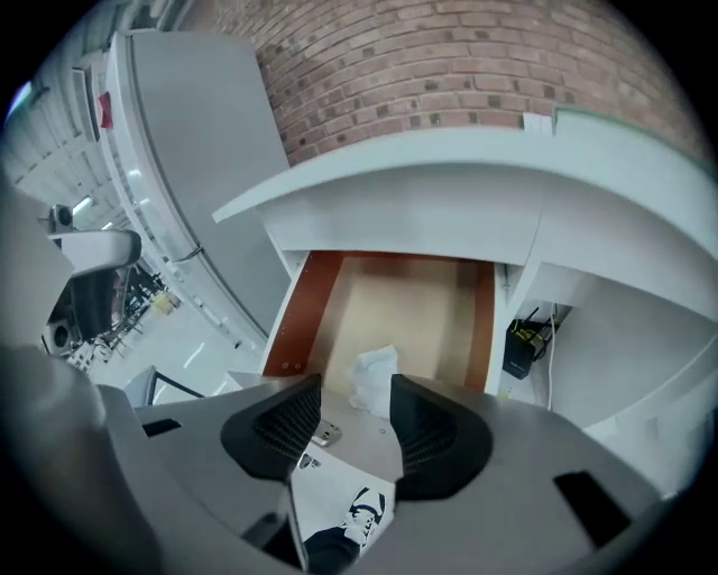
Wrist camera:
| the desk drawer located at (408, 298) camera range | 29.1 centimeters |
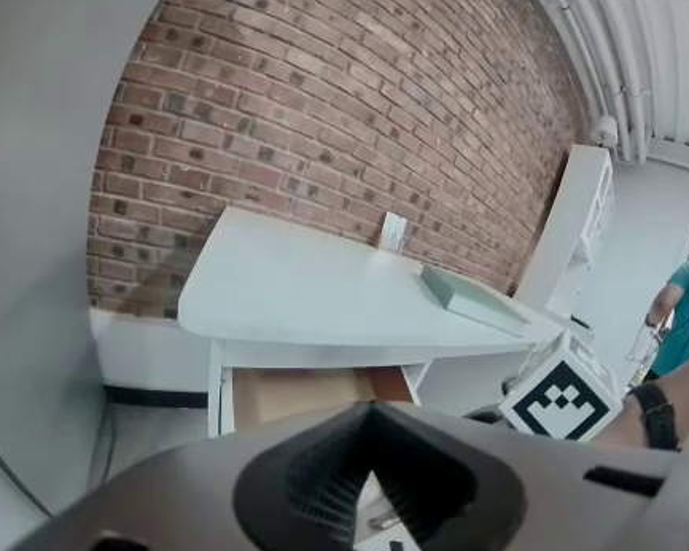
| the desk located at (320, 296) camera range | 25.5 centimeters |
